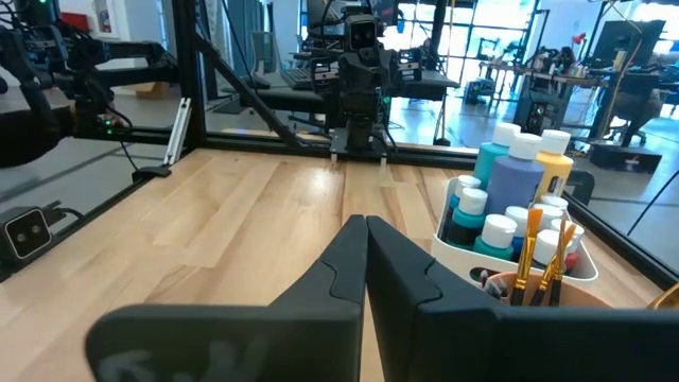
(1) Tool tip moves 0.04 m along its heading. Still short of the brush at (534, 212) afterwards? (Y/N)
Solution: Y
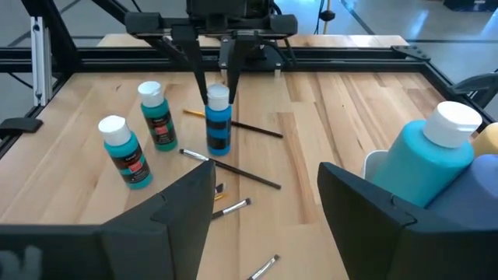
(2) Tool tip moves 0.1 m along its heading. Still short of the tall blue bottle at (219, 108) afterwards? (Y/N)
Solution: Y
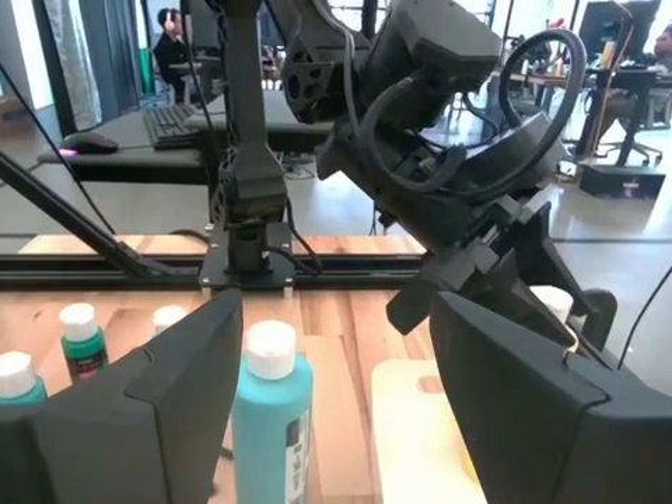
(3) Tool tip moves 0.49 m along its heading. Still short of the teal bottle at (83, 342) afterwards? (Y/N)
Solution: N
